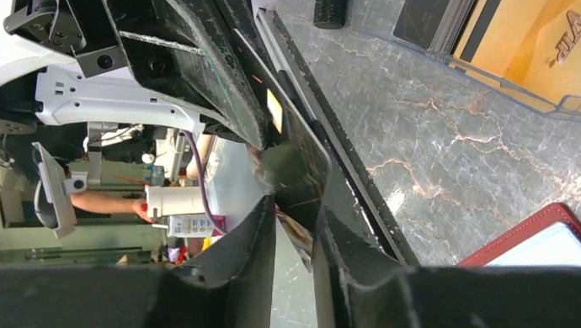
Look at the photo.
how far apart the surface at [118, 103] and the surface at [440, 157]
A) 20.2 centimetres
B) 70.6 centimetres
C) 10.8 centimetres
D) 37.7 centimetres
Answer:
D
What's the camera depth reading for the surface at [62, 204]?
A) 42.3 centimetres
B) 23.5 centimetres
C) 76.1 centimetres
Answer:
C
How far away does the surface at [118, 103] sit from the point where this was shot?
A) 22.7 centimetres
B) 45.1 centimetres
Answer:
B
What's the distance to the surface at [440, 157] from the camera position?
A) 62.9 centimetres
B) 32.2 centimetres
Answer:
B
Depth estimate for the surface at [503, 78], please.
A) 7.3 centimetres
B) 51.7 centimetres
C) 14.1 centimetres
D) 27.0 centimetres
Answer:
D
From the surface at [503, 78], how far is the surface at [439, 56]?
A) 6.7 centimetres
B) 3.9 centimetres
Answer:
A
